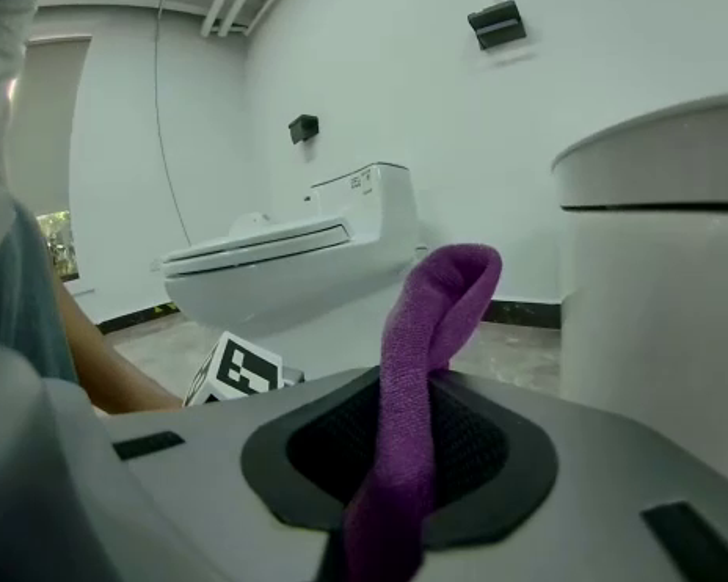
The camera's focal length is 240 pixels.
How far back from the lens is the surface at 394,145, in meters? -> 0.911m
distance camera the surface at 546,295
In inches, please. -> 26.6in
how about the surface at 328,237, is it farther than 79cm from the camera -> no
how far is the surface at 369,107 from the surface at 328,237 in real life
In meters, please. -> 0.825m
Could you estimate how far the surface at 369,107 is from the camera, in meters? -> 0.930m
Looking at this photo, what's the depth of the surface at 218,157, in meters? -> 1.856m
